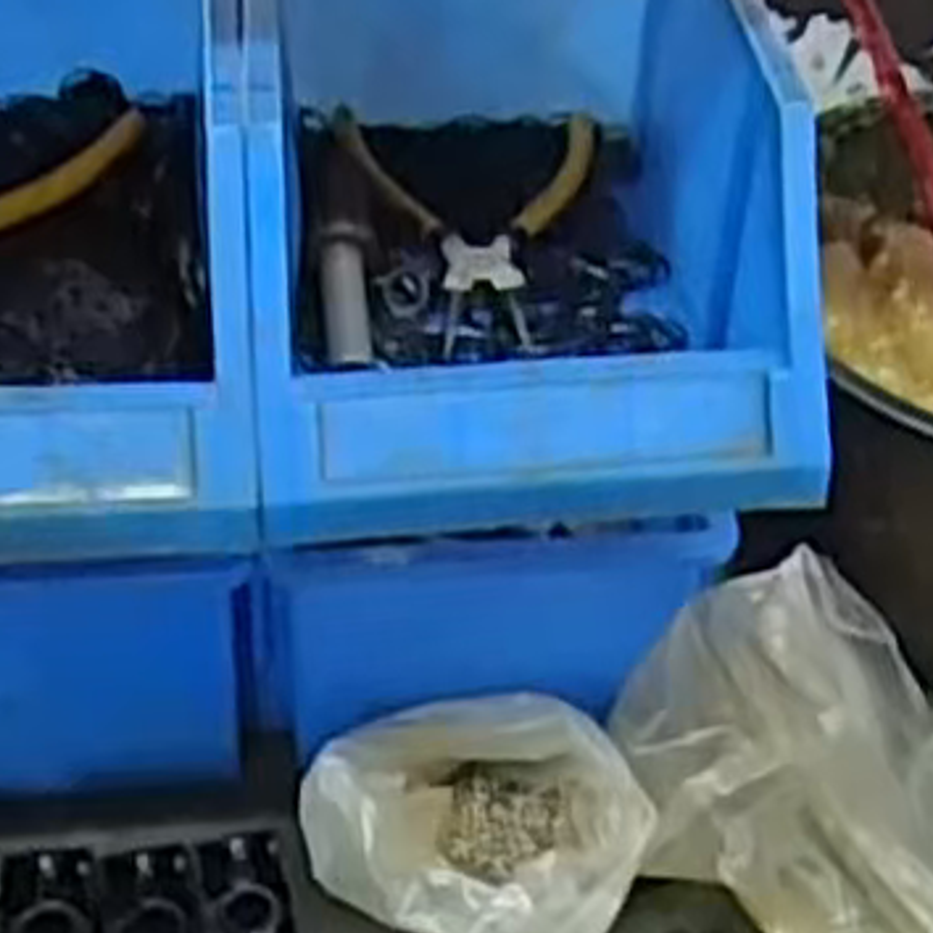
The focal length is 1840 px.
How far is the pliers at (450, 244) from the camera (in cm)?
62.6
